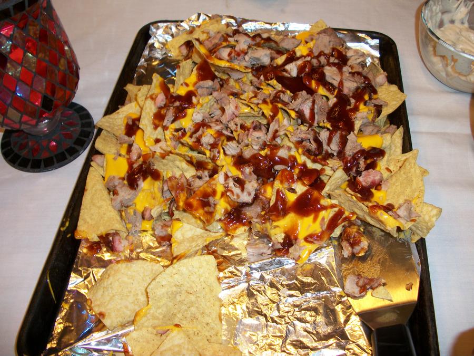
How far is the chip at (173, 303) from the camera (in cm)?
40.2
